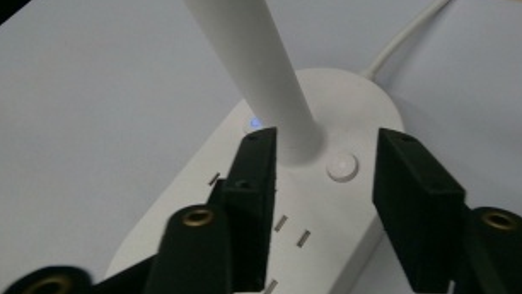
Query: Where in the image do you see a round button, and how far from the camera (in inches)?
Result: (342, 166), 6.6 inches
Query: Locate the stem and estimate the distance from the camera (inches).
Result: (270, 86), 5.2 inches
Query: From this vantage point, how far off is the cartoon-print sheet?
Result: Cartoon-print sheet not found.
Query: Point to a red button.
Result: No red button in this image.
